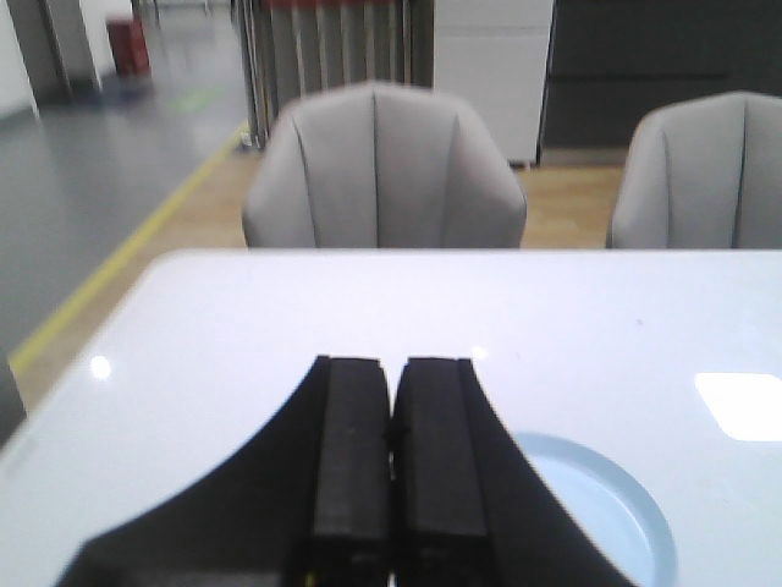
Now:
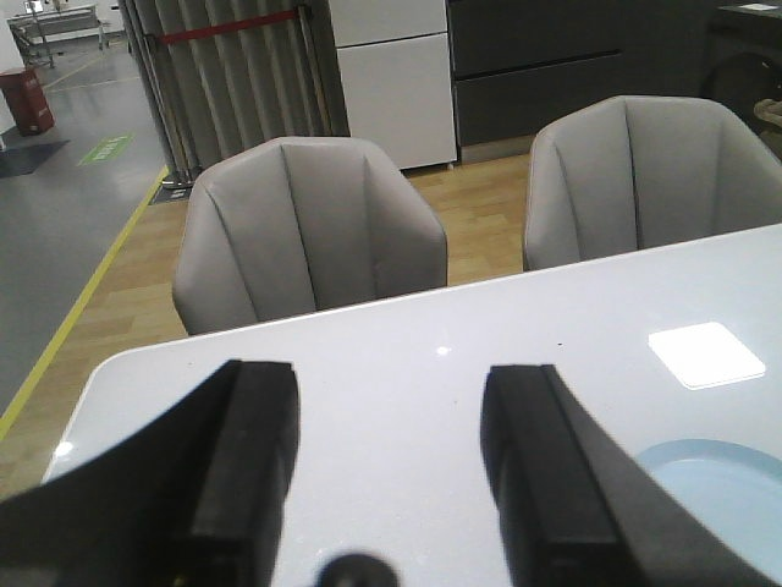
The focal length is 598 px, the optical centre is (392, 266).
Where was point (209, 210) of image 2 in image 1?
[292, 140]
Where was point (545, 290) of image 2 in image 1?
[629, 270]
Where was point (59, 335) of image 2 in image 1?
[120, 260]
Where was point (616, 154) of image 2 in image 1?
[727, 150]
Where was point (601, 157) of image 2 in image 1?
[710, 150]
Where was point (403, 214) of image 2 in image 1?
[486, 176]
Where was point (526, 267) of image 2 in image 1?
[607, 250]
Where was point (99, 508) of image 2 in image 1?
on the gripper
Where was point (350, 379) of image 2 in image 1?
[409, 316]
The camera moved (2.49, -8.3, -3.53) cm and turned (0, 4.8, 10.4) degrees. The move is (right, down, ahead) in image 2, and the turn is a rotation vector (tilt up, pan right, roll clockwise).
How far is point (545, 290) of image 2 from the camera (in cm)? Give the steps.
Match in image 1: (629, 270)
Lens distortion: small
Corrected for the turn = (629, 270) rotated by (0, -4.8, -10.4) degrees = (570, 233)
Disparity in y = 233 - 290 = -57 px
Pixels from centre = 233 - 266 = -33 px
Depth = (focal length * move down - pixels from centre * move ahead) / disparity = (598 * (-8.3) - (-33) * (-3.53)) / (-57) = (-4963.4 - 116.49) / (-57) = -5079.89 / (-57) = 89.1 cm
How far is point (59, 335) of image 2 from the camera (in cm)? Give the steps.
Match in image 1: (120, 260)
Lens distortion: small
Corrected for the turn = (120, 260) rotated by (0, -4.8, -10.4) degrees = (61, 316)
Disparity in y = 316 - 335 = -19 px
Pixels from centre = 316 - 266 = 50 px
Depth = (focal length * move down - pixels from centre * move ahead) / disparity = (598 * (-8.3) - 50 * (-3.53)) / (-19) = (-4963.4 - (-176.5)) / (-19) = -4786.9 / (-19) = 251.9 cm
